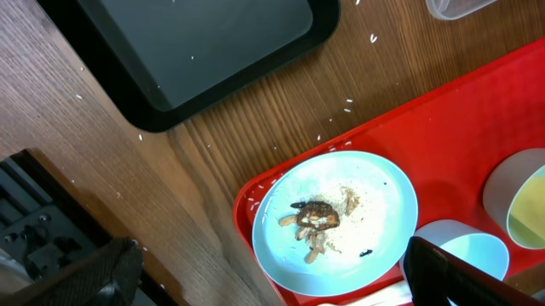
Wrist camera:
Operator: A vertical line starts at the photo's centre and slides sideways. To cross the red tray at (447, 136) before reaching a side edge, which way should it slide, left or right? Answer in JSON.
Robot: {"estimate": "right"}
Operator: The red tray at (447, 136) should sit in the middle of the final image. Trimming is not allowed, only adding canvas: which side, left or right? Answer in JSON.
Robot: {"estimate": "right"}
